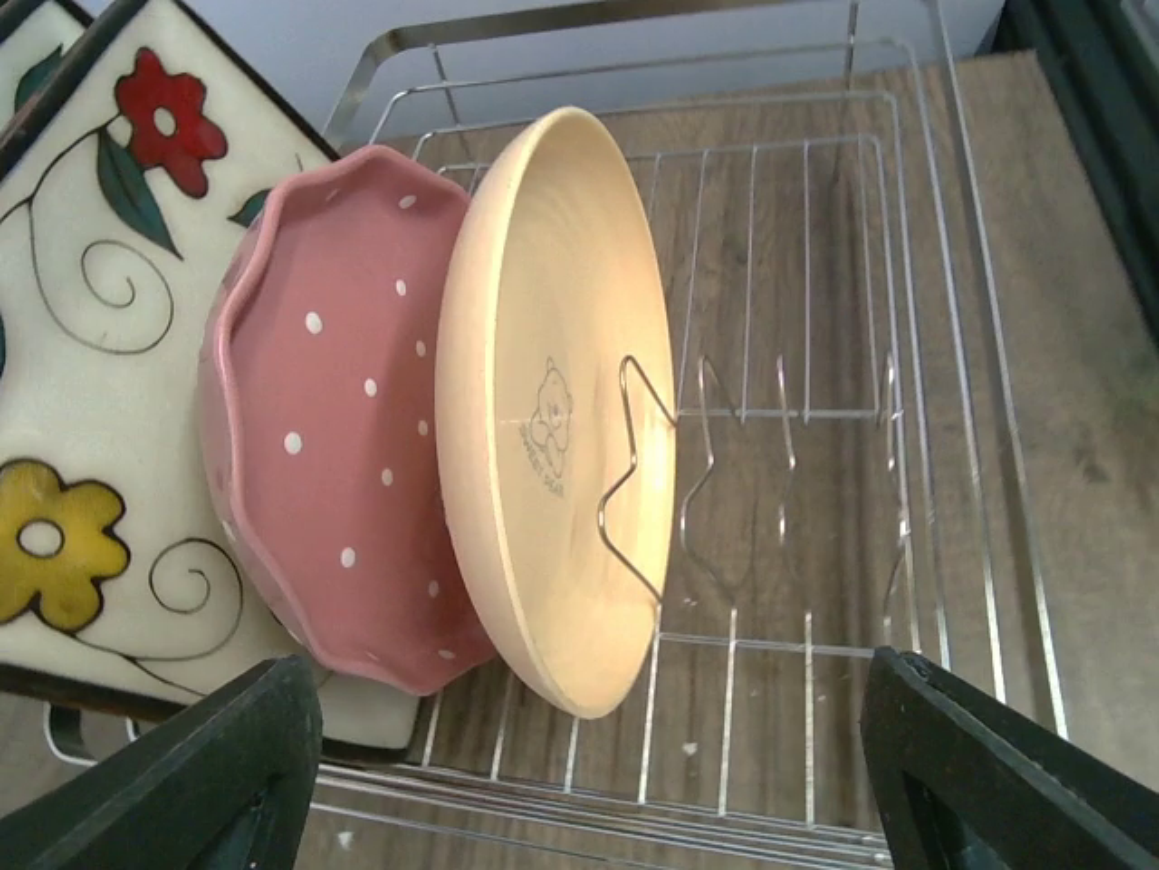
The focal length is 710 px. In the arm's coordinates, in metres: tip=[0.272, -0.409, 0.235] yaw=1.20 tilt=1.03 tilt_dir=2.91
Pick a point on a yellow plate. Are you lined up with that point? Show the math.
Yellow plate: pixel (553, 298)
Where the gripper would land if it went straight down: (720, 830)
Offset right in the picture ~ -0.032 m
Offset up in the picture ~ 0.157 m
Picture right, in the arm's axes = (cos(yaw), sin(yaw)) = (cos(1.20), sin(1.20)) = (0.362, 0.932)
Picture up, in the arm's axes = (-sin(yaw), cos(yaw)) = (-0.932, 0.362)
Move = offset right * picture right + offset up * picture up = -0.032 * (0.362, 0.932) + 0.157 * (-0.932, 0.362) = (-0.158, 0.027) m
Goal = tip + move = (0.272, -0.409) + (-0.158, 0.027) = (0.114, -0.382) m
Length of the move = sqrt((-0.158)**2 + 0.027**2) = 0.160 m
Lined up (within 0.02 m)? 0.160 >= 0.02, so no
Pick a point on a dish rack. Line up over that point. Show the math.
Dish rack: pixel (855, 515)
Where the gripper would land if it went straight down: (720, 830)
Offset right in the picture ~ 0.075 m
Offset up in the picture ~ 0.126 m
Picture right, in the arm's axes = (cos(yaw), sin(yaw)) = (cos(1.20), sin(1.20)) = (0.362, 0.932)
Picture up, in the arm's axes = (-sin(yaw), cos(yaw)) = (-0.932, 0.362)
Move = offset right * picture right + offset up * picture up = 0.075 * (0.362, 0.932) + 0.126 * (-0.932, 0.362) = (-0.090, 0.116) m
Goal = tip + move = (0.272, -0.409) + (-0.090, 0.116) = (0.182, -0.293) m
Length of the move = sqrt((-0.090)**2 + 0.116**2) = 0.147 m
Lined up before moving (within 0.02 m)? 0.147 >= 0.02, so no
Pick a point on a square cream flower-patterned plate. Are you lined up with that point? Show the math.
Square cream flower-patterned plate: pixel (142, 162)
Where the gripper would land if it went straight down: (720, 830)
Offset right in the picture ~ -0.149 m
Offset up in the picture ~ 0.175 m
Picture right, in the arm's axes = (cos(yaw), sin(yaw)) = (cos(1.20), sin(1.20)) = (0.362, 0.932)
Picture up, in the arm's axes = (-sin(yaw), cos(yaw)) = (-0.932, 0.362)
Move = offset right * picture right + offset up * picture up = -0.149 * (0.362, 0.932) + 0.175 * (-0.932, 0.362) = (-0.217, -0.076) m
Goal = tip + move = (0.272, -0.409) + (-0.217, -0.076) = (0.055, -0.485) m
Length of the move = sqrt((-0.217)**2 + (-0.076)**2) = 0.230 m
Lined up (within 0.02 m)? 0.230 >= 0.02, so no
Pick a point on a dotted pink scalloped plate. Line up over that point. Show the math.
Dotted pink scalloped plate: pixel (316, 390)
Where the gripper would land if it went straight down: (720, 830)
Offset right in the picture ~ -0.105 m
Offset up in the picture ~ 0.117 m
Picture right, in the arm's axes = (cos(yaw), sin(yaw)) = (cos(1.20), sin(1.20)) = (0.362, 0.932)
Picture up, in the arm's axes = (-sin(yaw), cos(yaw)) = (-0.932, 0.362)
Move = offset right * picture right + offset up * picture up = -0.105 * (0.362, 0.932) + 0.117 * (-0.932, 0.362) = (-0.147, -0.056) m
Goal = tip + move = (0.272, -0.409) + (-0.147, -0.056) = (0.125, -0.465) m
Length of the move = sqrt((-0.147)**2 + (-0.056)**2) = 0.157 m
Lined up before moving (within 0.02 m)? 0.157 >= 0.02, so no
